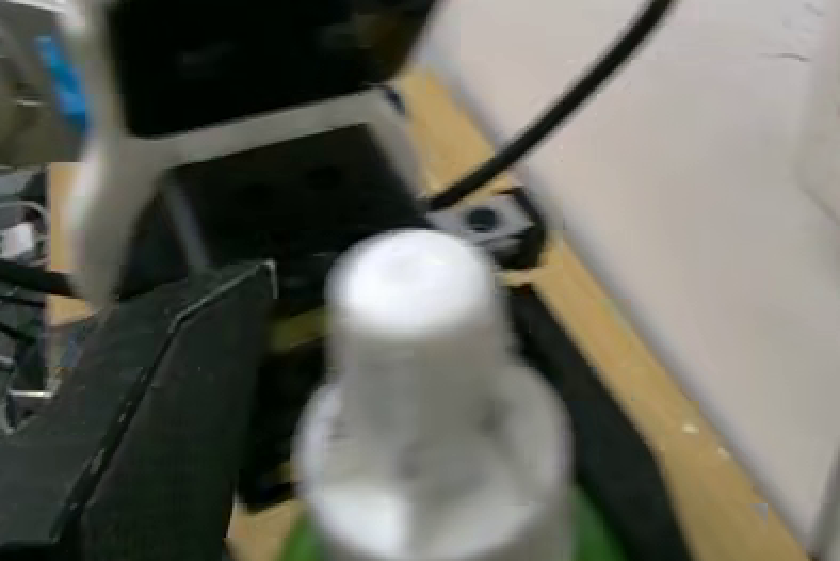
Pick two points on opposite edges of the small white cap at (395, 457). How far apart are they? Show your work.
Real size ~ 3.0 cm
Edge pixels: (301, 491), (558, 401)
Size in pixels = sqrt((558 - 301)**2 + (491 - 401)**2) = 272 px
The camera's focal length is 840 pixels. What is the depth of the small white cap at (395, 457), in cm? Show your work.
Depth = focal length * real size / size in pixels = 840 * 3.0 / 272 = 9.3 cm
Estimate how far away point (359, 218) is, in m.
0.136
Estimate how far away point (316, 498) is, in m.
0.090
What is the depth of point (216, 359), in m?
0.083
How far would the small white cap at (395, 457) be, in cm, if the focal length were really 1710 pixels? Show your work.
Depth = focal length * real size / size in pixels = 1710 * 3.0 / 272 = 18.9 cm
